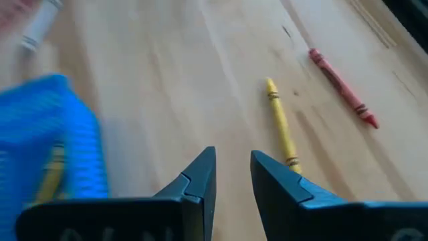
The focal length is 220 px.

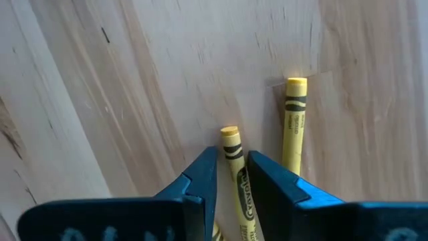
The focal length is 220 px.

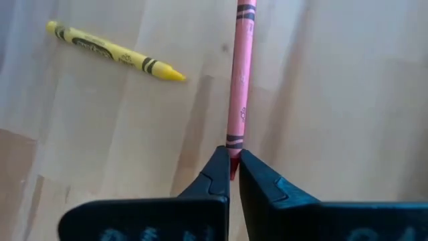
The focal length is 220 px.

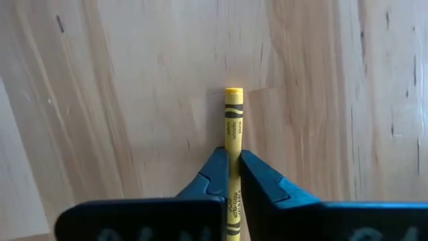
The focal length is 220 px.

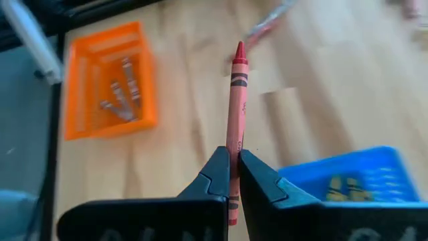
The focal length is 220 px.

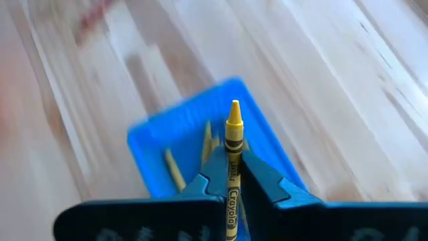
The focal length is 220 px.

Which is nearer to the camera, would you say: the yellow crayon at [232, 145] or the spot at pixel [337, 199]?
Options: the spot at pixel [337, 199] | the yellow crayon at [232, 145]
the yellow crayon at [232, 145]
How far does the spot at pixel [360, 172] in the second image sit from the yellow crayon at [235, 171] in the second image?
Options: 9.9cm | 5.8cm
5.8cm
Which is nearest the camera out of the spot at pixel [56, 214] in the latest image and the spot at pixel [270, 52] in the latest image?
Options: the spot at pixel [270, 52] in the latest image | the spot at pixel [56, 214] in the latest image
the spot at pixel [56, 214] in the latest image
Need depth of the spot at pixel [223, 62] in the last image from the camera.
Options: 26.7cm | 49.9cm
26.7cm
